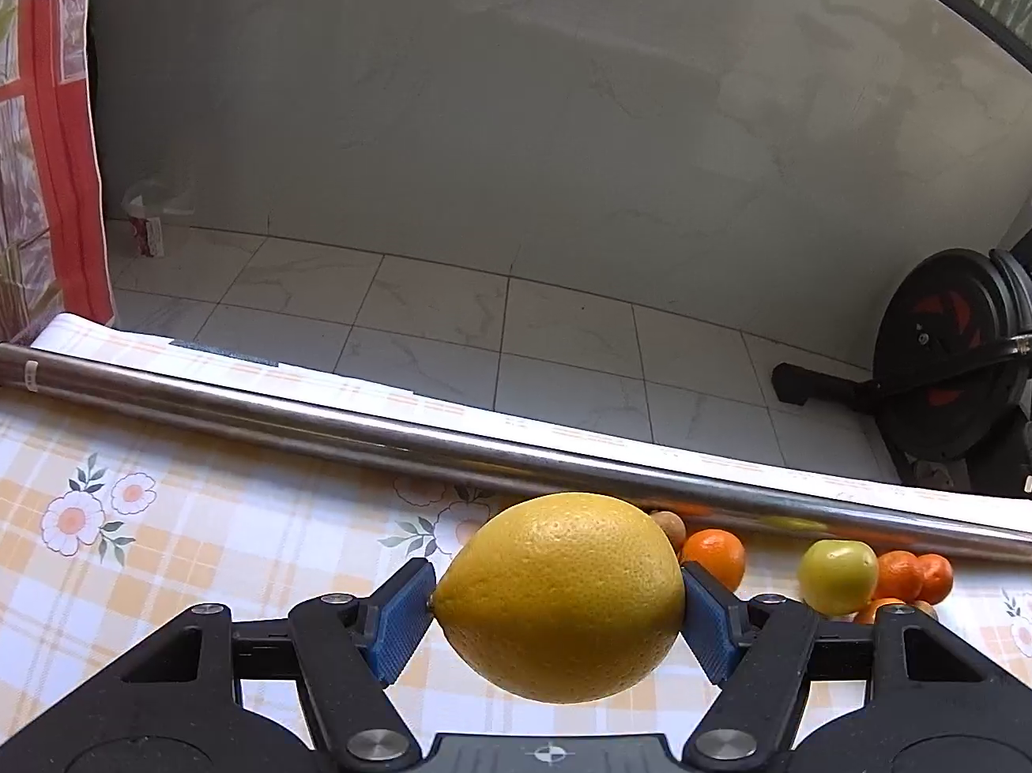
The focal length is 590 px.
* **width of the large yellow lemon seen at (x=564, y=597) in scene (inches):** 2.1
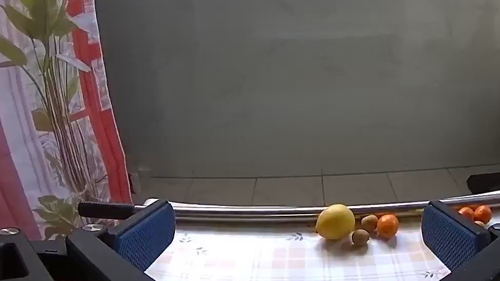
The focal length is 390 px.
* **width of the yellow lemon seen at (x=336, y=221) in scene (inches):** 2.3
